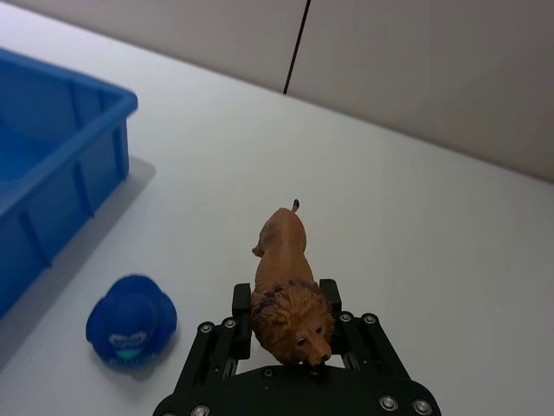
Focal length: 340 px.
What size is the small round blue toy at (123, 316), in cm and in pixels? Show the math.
True span ≈ 4.4 cm
Edge pixels: (104, 297), (159, 352)
Span in pixels = √((159 - 104)² + (352 - 297)²) = 78 px
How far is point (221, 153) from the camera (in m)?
0.35
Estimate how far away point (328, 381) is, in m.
0.11
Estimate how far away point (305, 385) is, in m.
0.11
